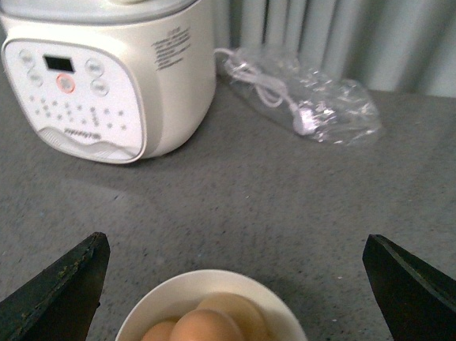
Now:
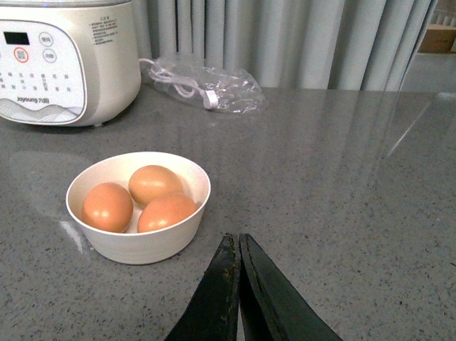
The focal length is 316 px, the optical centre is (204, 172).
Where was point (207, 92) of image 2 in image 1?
[301, 112]
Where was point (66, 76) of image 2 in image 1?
[120, 113]
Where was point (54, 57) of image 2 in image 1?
[105, 89]
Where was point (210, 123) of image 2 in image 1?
[301, 161]
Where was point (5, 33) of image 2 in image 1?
[45, 57]
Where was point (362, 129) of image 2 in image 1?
out of view
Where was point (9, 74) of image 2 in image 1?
[54, 103]
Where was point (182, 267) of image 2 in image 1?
out of view
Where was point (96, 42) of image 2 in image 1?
[161, 66]
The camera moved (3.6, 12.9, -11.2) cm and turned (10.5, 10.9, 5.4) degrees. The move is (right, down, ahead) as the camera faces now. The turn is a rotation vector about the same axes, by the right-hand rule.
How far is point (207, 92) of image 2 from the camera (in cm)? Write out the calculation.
Same point in image 1: (301, 112)
Lens distortion: small
Corrected for the turn = (301, 112) rotated by (-10.5, -10.9, -5.4) degrees = (234, 166)
Disparity in y = 166 − 92 = 74 px
Pixels from centre = 166 − 172 = -6 px
Depth = (focal length × move down − pixels from centre × move ahead) / disparity = (316 × 12.9 − (-6) × (-11.2)) / 74 = (4076.4 − 67.2) / 74 = 4009.2 / 74 = 54.2 cm
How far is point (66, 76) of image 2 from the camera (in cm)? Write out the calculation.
Same point in image 1: (120, 113)
Lens distortion: small
Corrected for the turn = (120, 113) rotated by (-10.5, -10.9, -5.4) degrees = (50, 181)
Disparity in y = 181 − 76 = 105 px
Pixels from centre = 181 − 172 = 9 px
Depth = (focal length × move down − pixels from centre × move ahead) / disparity = (316 × 12.9 − 9 × (-11.2)) / 105 = (4076.4 − (-100.8)) / 105 = 4177.2 / 105 = 39.8 cm
